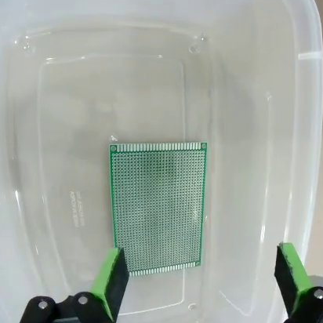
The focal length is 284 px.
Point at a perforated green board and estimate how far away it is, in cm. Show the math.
Location: (159, 206)
Edge pixels: (111, 210), (204, 208)
Size in pixels = sqrt((204 - 111)^2 + (210 - 208)^2) = 93 px
Actual size ≈ 8.1 cm
Depth = focal length * actual size / size in pixels = 284 * 8.1 / 93 = 24.7 cm
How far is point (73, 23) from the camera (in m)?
0.177
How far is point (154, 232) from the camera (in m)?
0.239
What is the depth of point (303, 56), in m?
0.146
